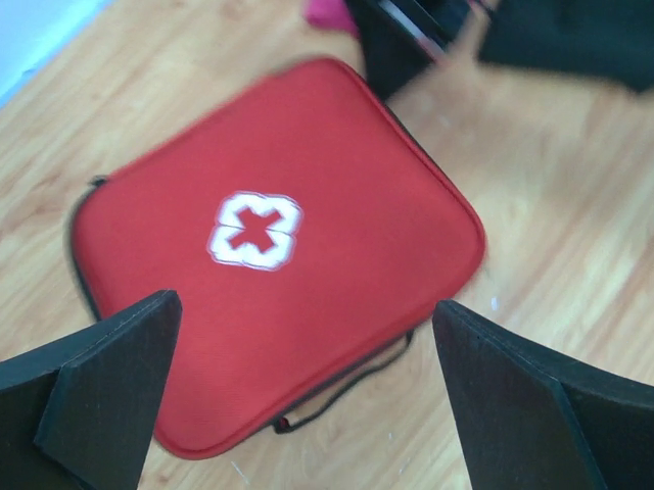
Depth to pixel (346,137), please. [inches] A rough figure will do. -> Around 12 inches
camera to pixel (121,181) distance pls
[inches] A rough figure will do. -> Around 13 inches
How far is pixel (347,129) from me, looking through this camera? [inches] A rough figure will do. -> Around 12 inches
Guess how far pixel (606,305) is from the lens. [inches] A rough figure will do. -> Around 14 inches
Would you say pixel (140,65) sits under 30 inches away from the camera? -> Yep
How far away from the viewer does pixel (104,145) sit? [inches] A rough figure will do. -> Around 18 inches
How much distance lies between pixel (347,129) and pixel (606,305), point to point? [inches] A rough figure will do. -> Around 10 inches
How far from pixel (104,145) is pixel (609,457)? [inches] A rough figure will do. -> Around 20 inches
